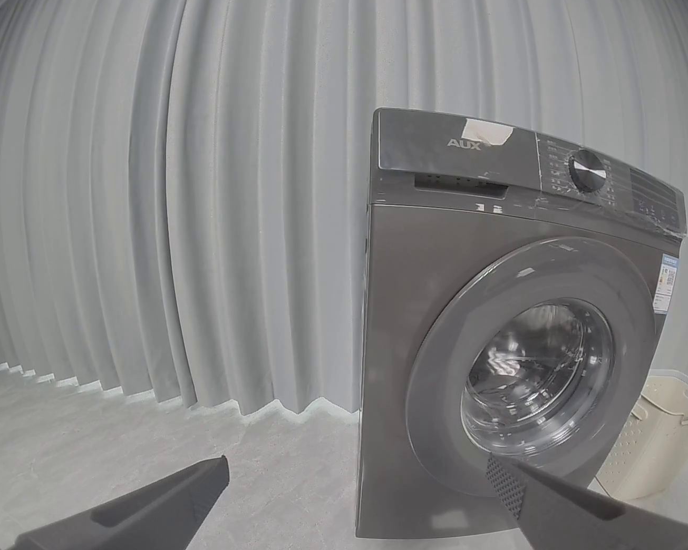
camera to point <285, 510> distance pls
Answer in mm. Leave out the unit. 538
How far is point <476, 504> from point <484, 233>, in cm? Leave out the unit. 54.3
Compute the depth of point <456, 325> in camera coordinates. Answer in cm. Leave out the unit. 34.6
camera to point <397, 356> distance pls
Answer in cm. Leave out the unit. 36.4
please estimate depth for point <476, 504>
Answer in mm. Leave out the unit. 410
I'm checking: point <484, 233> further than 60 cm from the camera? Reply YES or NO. NO
